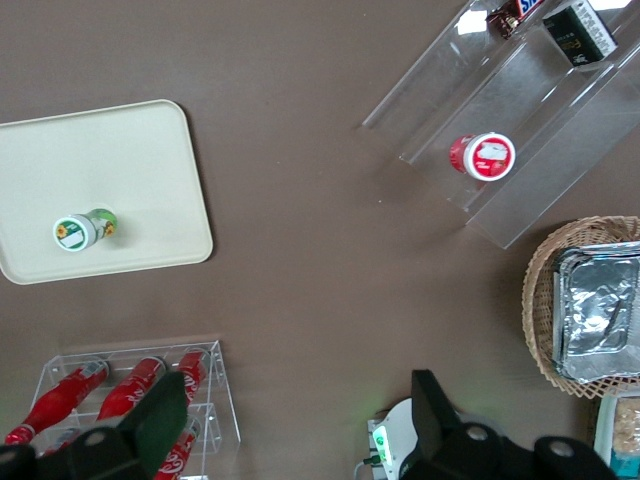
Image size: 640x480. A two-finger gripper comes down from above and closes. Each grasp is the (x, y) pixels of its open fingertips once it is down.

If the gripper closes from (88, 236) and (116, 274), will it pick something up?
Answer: No

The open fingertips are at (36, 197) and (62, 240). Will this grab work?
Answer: No

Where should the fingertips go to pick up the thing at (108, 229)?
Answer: [[72, 208], [94, 251]]

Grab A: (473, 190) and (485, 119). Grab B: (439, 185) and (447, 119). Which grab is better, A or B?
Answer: A

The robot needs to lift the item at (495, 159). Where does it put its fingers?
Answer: [[474, 186], [488, 124]]

